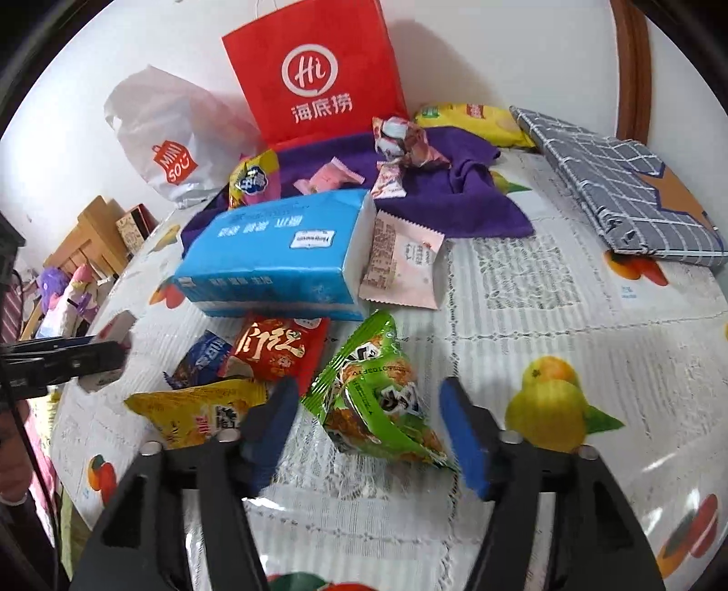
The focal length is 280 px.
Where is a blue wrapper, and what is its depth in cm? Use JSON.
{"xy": [205, 359], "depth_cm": 17.5}
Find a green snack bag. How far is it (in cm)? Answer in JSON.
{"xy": [378, 400], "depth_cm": 10.4}
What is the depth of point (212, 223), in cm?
21.4
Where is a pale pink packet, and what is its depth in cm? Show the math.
Pixel: (403, 264)
Edge pixels: (370, 256), (433, 264)
Apparent size = sqrt((433 - 370)^2 + (264 - 256)^2) = 64 px
Real size ≈ 4.3 cm
Depth = focal length * real size / apparent size = 280 * 4.3 / 64 = 18.8 cm
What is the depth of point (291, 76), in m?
0.282
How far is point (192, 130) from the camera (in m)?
0.310
